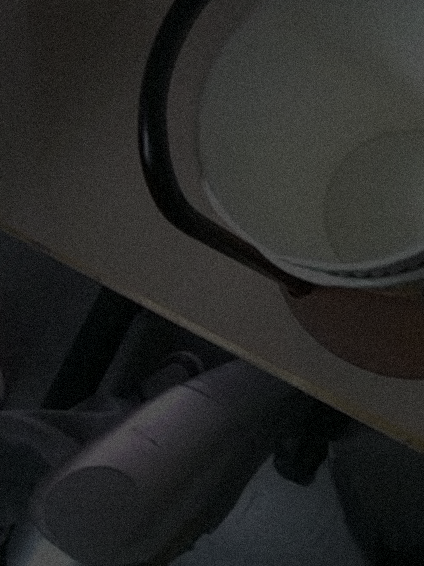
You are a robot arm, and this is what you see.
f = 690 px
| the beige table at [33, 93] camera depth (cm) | 33.5 |
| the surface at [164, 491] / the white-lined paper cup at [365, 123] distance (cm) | 30.0 |
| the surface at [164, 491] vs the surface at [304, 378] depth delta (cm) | 19.9 |
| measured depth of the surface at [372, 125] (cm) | 24.1 |
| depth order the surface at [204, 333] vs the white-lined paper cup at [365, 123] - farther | surface at [204, 333] |
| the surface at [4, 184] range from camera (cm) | 33.3 |
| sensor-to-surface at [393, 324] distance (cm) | 24.0 |
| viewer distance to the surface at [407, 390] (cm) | 23.9 |
